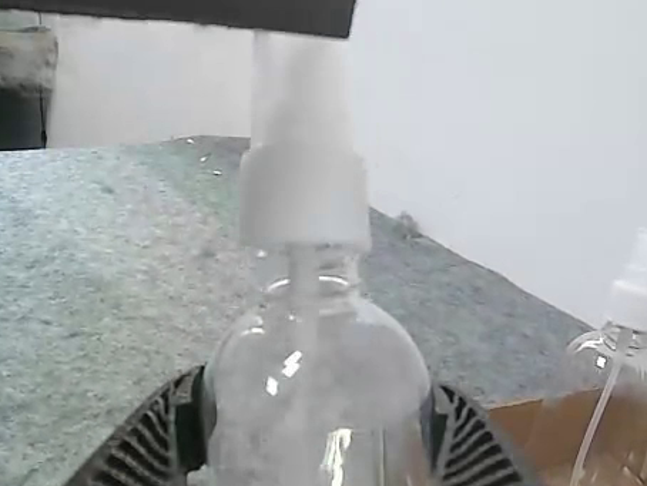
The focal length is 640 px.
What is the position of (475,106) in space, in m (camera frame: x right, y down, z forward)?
(0.148, -0.134, 0.628)

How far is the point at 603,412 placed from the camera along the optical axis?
1.076 ft

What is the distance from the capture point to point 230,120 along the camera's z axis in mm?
1000

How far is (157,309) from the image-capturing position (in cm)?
49.0

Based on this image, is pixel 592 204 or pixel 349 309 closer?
pixel 349 309

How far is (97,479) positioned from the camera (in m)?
0.094

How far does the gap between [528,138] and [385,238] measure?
17.9cm

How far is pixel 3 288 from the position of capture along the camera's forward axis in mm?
479

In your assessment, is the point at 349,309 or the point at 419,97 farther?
the point at 419,97

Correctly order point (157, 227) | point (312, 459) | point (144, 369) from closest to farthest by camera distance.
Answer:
point (312, 459) < point (144, 369) < point (157, 227)

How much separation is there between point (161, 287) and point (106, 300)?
4.6cm

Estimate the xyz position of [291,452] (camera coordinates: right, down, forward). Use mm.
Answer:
(-5, 35, 107)

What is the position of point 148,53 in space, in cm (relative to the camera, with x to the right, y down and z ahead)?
(-31.7, -34.4, 119.3)

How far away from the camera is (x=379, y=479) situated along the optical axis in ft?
0.363

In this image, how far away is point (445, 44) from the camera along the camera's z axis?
0.647 metres

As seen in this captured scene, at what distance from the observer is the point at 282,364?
109 millimetres

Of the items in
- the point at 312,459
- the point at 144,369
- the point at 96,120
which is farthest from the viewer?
the point at 96,120

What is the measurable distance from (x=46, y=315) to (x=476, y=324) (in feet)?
1.132

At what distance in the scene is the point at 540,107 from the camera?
57.3 centimetres

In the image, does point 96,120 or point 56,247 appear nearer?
point 56,247

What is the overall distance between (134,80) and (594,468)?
3.714 ft

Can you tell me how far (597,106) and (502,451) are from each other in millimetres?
499

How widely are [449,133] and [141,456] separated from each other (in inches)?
23.56
